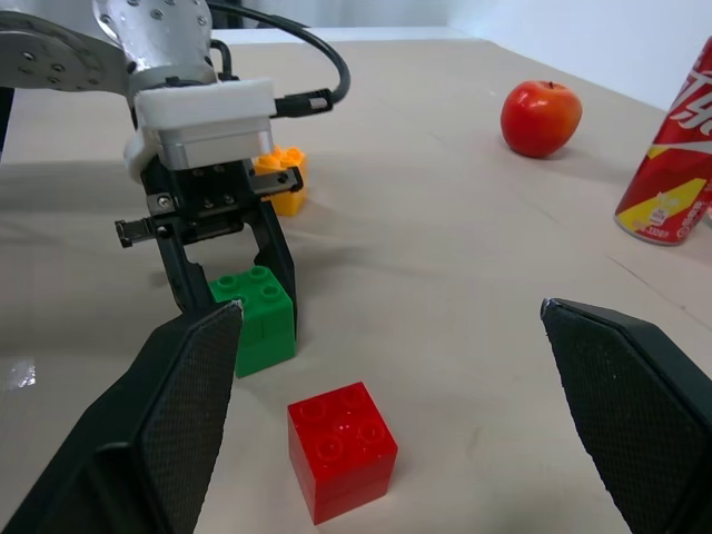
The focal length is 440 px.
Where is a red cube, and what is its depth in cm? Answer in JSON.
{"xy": [342, 445], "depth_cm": 14.8}
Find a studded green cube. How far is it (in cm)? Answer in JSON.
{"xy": [268, 344], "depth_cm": 20.3}
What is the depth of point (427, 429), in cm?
19.6
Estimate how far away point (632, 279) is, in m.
0.298
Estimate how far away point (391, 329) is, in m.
0.241
